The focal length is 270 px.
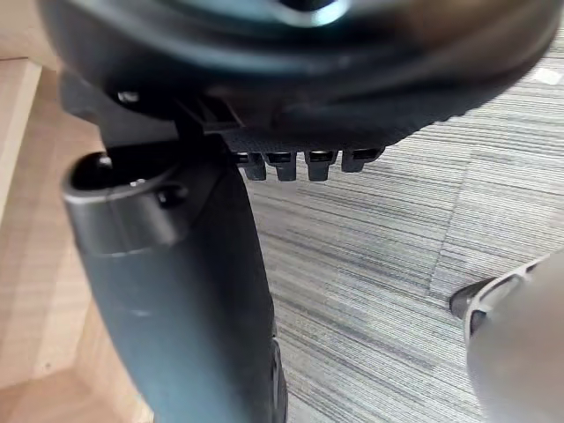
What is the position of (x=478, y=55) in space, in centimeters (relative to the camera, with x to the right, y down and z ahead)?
(3.1, -2.7, 4.3)

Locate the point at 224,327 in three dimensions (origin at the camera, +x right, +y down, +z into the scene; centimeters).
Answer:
(-1.4, 2.5, 5.9)

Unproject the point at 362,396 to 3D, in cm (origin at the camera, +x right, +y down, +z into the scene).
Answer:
(15.7, 38.0, 55.9)

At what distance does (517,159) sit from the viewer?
49.0 centimetres

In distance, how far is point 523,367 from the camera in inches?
5.75

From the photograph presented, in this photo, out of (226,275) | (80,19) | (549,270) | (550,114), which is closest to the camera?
(80,19)

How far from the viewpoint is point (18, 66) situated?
0.40 meters

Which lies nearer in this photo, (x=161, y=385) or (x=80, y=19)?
(x=80, y=19)

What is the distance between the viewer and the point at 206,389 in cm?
6.2

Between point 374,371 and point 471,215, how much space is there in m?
0.37

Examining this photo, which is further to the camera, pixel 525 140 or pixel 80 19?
pixel 525 140

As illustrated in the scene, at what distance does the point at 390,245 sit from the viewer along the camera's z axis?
569 millimetres

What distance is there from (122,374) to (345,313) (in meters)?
0.67

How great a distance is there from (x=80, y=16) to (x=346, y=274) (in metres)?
0.61

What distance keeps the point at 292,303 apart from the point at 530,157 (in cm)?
56.9

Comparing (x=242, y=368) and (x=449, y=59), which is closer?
(x=449, y=59)

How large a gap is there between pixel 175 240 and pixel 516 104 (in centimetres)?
68.0

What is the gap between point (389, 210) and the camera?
0.58 meters

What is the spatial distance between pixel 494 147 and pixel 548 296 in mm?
472

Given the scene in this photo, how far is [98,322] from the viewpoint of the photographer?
822mm

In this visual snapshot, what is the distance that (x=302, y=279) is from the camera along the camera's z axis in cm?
64.7

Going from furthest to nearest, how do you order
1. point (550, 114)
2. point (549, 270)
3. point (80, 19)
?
1. point (550, 114)
2. point (549, 270)
3. point (80, 19)

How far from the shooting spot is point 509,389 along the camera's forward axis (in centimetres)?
14.7
